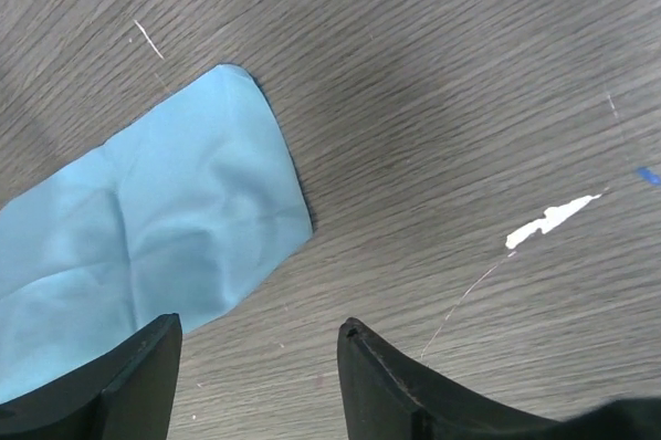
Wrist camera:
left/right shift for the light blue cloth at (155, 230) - left: 4 cm
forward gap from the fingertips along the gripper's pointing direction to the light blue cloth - 5 cm
